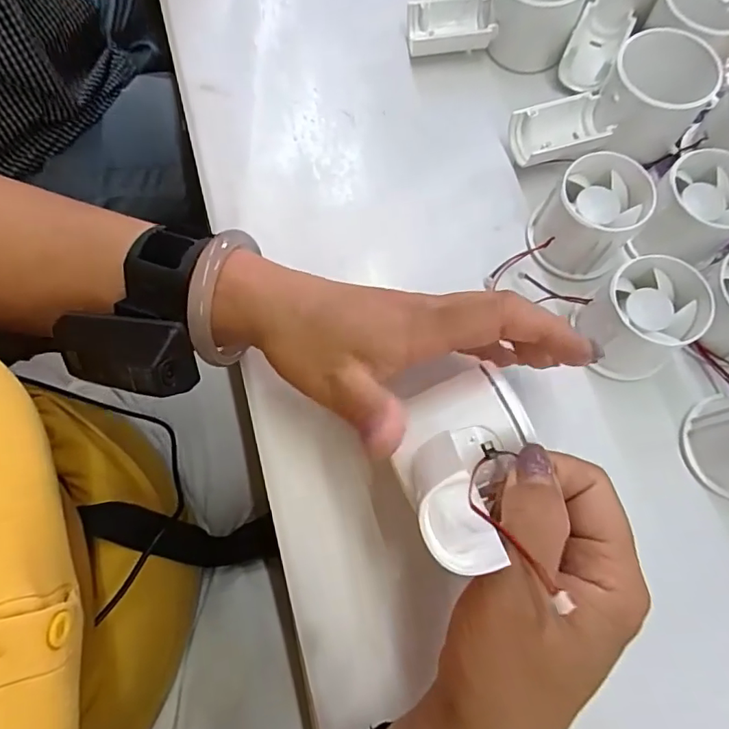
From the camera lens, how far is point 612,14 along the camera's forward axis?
356 mm

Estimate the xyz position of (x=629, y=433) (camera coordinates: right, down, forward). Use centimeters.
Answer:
(15.1, 3.9, 29.6)

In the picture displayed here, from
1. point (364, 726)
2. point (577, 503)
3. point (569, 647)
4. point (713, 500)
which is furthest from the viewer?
point (713, 500)

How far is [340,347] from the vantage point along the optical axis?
224 millimetres

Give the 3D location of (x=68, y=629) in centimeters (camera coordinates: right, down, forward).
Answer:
(-11.7, 10.5, 20.5)

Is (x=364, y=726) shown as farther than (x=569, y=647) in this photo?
Yes

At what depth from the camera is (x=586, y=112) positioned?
1.096ft

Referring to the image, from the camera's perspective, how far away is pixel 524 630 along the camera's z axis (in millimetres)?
167

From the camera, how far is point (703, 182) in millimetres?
299

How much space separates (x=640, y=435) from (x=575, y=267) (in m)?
0.10

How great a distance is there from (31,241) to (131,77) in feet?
1.39

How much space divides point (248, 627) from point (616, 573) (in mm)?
306

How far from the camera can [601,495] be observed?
0.19 meters

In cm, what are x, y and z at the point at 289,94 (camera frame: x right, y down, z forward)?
(-5.2, -18.7, 36.0)

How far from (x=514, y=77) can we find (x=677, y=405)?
0.25 meters

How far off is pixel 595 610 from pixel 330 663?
136 millimetres

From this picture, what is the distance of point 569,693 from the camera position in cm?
17.0

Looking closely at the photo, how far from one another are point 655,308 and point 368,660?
0.762 ft

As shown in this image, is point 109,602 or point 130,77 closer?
point 109,602

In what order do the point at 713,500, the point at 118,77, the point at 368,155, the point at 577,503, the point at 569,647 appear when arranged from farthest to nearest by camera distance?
1. the point at 118,77
2. the point at 368,155
3. the point at 713,500
4. the point at 577,503
5. the point at 569,647

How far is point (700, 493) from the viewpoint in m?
0.29

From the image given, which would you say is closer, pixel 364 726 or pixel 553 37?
pixel 364 726

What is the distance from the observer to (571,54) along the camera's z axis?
0.34 metres
